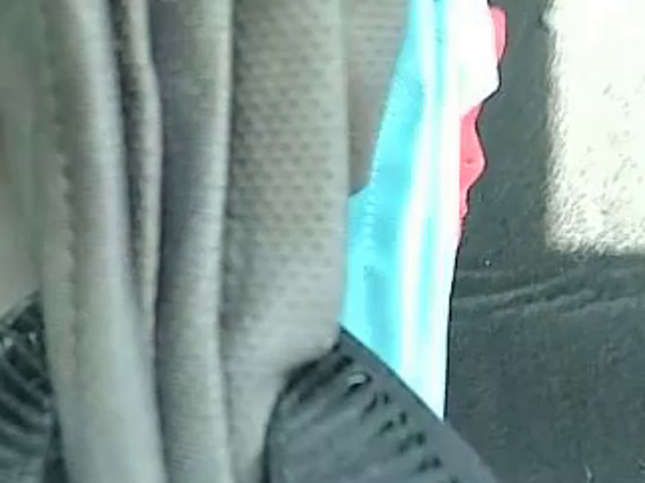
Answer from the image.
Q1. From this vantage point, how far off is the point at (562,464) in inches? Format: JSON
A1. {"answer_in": 14.0}

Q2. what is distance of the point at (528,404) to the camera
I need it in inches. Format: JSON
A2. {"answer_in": 13.8}

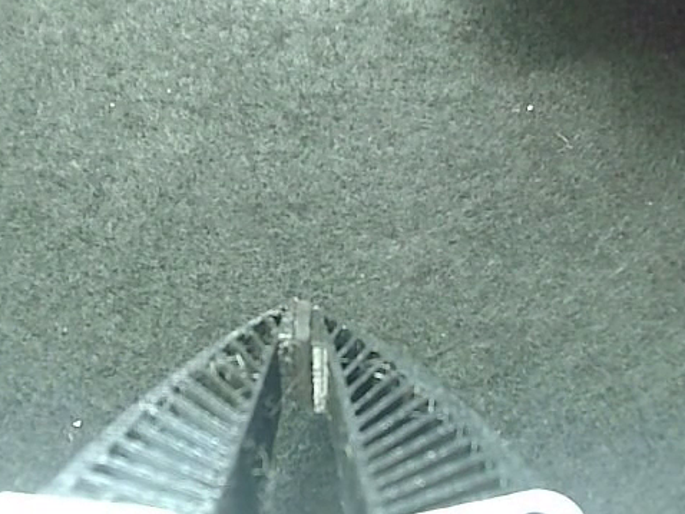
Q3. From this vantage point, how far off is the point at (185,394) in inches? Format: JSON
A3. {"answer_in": 4.5}

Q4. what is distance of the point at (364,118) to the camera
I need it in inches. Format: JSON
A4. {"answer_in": 5.8}

